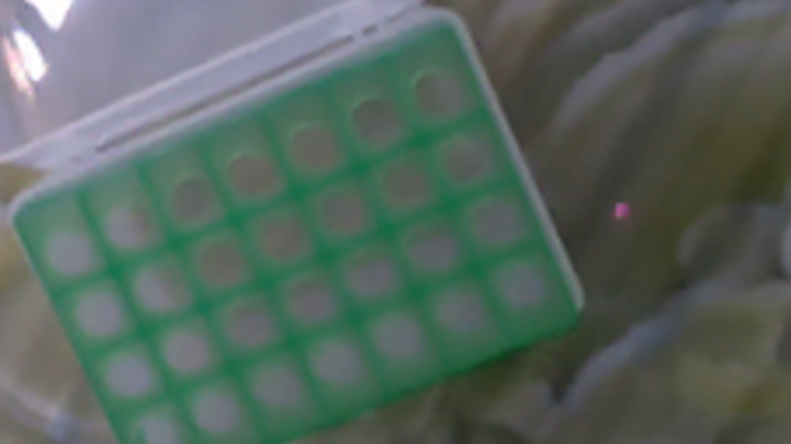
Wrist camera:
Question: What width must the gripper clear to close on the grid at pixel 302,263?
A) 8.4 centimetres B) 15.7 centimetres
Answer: A

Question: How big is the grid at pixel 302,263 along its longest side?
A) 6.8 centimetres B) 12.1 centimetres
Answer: B

